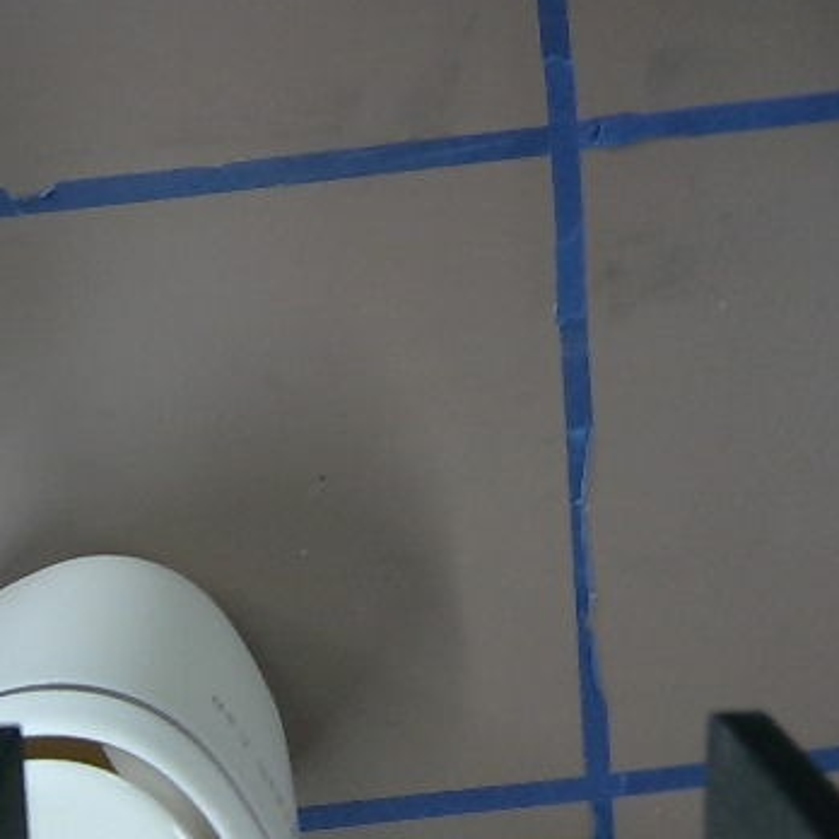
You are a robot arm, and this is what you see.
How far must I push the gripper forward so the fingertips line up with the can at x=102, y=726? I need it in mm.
About 99 mm along the axis.

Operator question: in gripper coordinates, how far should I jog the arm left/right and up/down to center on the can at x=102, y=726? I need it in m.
Go 0.053 m left and 0.042 m down.

